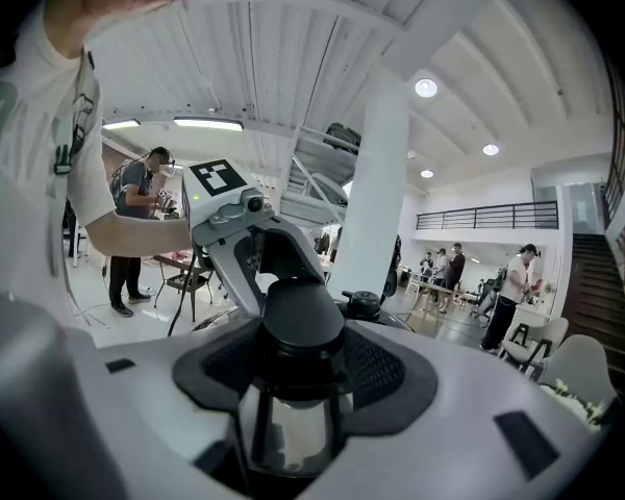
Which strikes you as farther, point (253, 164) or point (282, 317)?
point (253, 164)

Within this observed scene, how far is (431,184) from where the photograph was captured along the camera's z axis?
6215 millimetres

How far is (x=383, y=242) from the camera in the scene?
0.822m

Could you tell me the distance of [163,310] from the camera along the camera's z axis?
1.355 m

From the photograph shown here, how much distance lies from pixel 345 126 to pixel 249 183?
1240 mm

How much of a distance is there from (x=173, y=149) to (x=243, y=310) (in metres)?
5.836

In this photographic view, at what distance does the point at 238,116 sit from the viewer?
193.3 cm

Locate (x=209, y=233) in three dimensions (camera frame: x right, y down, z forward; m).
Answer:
(-0.103, -0.016, 0.140)

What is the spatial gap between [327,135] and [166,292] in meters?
2.744

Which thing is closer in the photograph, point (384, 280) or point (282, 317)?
point (282, 317)

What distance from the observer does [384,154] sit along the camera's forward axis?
0.783 m

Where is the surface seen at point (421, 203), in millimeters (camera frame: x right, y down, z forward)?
(5297, -2199, 6674)

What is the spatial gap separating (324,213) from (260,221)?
123.6 centimetres

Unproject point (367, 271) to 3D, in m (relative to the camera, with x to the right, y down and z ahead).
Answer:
(0.292, 0.114, 0.819)

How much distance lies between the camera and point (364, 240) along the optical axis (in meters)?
0.802

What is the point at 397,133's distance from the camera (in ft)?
2.568

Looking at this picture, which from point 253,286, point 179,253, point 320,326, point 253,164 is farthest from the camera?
point 253,164

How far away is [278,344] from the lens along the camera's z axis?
0.252 feet

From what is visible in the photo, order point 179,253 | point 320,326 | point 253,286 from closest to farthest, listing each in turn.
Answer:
1. point 320,326
2. point 253,286
3. point 179,253

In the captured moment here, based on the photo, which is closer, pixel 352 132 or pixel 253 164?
pixel 352 132

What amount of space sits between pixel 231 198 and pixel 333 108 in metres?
2.320

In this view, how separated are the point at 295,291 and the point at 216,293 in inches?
108.73

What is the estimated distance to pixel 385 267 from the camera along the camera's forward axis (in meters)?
0.838
